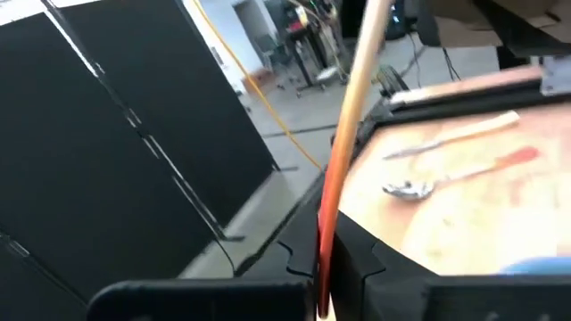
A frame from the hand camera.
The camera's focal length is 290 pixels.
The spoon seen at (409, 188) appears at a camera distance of 41.3 centimetres.
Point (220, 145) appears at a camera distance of 219.5 centimetres.
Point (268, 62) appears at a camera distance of 459.5 centimetres.
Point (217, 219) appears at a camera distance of 213.9 centimetres.
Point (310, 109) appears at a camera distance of 375.5 centimetres.
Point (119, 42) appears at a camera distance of 171.4 centimetres.
